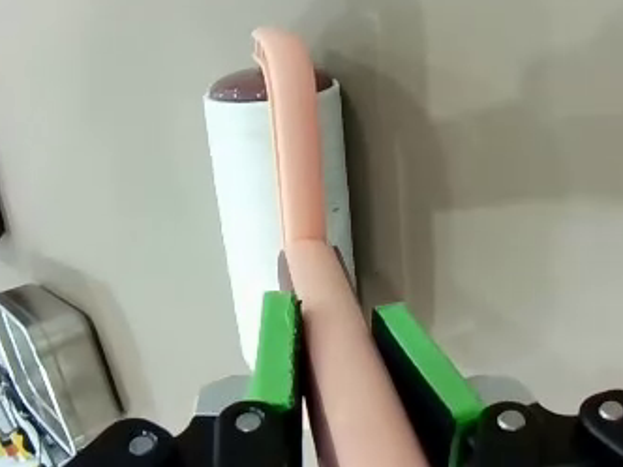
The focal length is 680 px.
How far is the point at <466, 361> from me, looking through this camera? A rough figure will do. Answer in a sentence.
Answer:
The point at <466, 361> has a depth from the camera of 9 inches.
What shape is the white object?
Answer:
It is a cylinder.
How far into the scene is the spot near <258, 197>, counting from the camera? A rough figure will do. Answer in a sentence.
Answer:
The estimated depth of the spot near <258, 197> from the camera is 8 inches.
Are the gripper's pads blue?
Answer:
No, the gripper's pads are green.
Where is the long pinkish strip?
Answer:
Between the gripper's jaws, over the white object.
